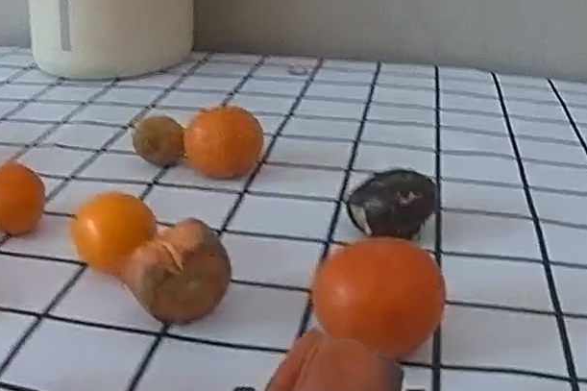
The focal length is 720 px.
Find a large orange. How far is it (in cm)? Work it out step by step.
Pixel: (377, 293)
Endpoints: (318, 268), (441, 314)
Apparent span = sqrt((441 - 318)^2 + (314 - 268)^2) = 131 px
Real span: about 4.3 cm
Distance = focal length * real span / apparent span = 720 * 4.3 / 131 = 23.6 cm
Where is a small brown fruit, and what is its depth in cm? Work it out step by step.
Pixel: (180, 275)
Endpoints: (141, 305), (221, 243)
Apparent span = sqrt((221 - 141)^2 + (305 - 243)^2) = 101 px
Real span: about 3.5 cm
Distance = focal length * real span / apparent span = 720 * 3.5 / 101 = 25.0 cm
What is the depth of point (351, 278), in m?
0.227
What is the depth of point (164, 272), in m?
0.236
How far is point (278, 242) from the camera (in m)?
0.311
